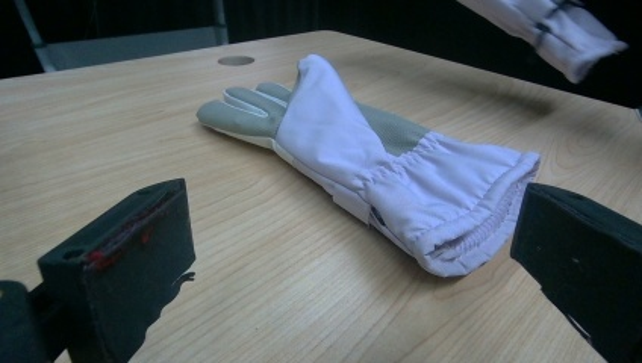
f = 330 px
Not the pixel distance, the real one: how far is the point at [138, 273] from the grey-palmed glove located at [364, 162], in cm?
14 cm.

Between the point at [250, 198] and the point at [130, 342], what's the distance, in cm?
14 cm.

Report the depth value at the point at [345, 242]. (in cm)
18 cm.

